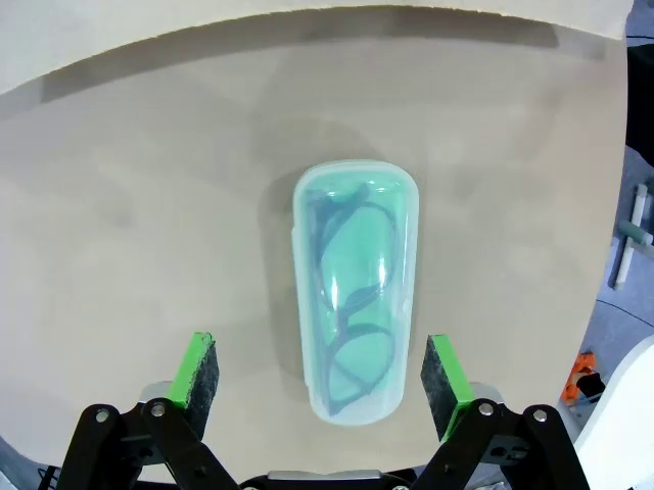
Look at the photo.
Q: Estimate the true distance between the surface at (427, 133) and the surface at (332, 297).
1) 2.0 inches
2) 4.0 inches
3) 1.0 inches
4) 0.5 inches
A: 2) 4.0 inches
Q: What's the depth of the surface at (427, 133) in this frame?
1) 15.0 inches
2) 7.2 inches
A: 2) 7.2 inches
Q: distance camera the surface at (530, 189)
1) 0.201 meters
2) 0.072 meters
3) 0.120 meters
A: 1) 0.201 meters
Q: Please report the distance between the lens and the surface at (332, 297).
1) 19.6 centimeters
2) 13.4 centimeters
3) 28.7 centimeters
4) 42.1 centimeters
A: 1) 19.6 centimeters
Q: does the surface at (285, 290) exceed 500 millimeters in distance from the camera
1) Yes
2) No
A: 2) No
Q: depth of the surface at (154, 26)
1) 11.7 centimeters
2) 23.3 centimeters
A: 1) 11.7 centimeters
